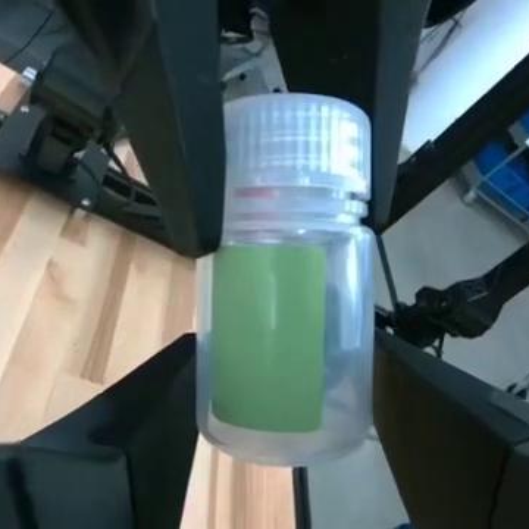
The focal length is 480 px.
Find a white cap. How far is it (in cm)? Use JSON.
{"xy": [296, 132], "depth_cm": 8.4}
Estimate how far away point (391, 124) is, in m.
0.103
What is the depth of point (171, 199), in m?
0.088
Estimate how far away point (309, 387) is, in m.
0.083
